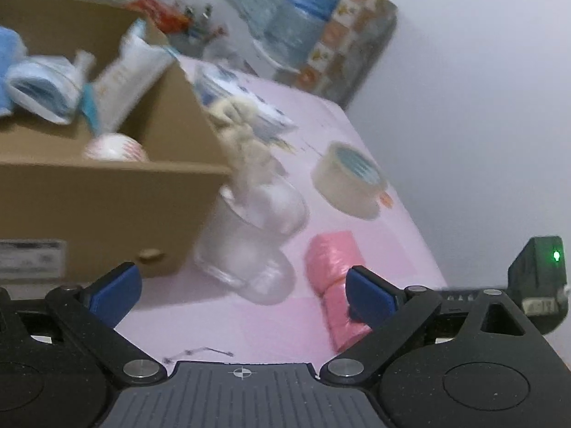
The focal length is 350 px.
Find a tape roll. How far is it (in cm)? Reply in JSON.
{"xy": [349, 179], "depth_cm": 41.7}
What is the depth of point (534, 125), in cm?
65.8
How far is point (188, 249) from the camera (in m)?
0.237
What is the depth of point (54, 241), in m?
0.177
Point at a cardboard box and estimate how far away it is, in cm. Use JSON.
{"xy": [50, 202], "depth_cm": 15.7}
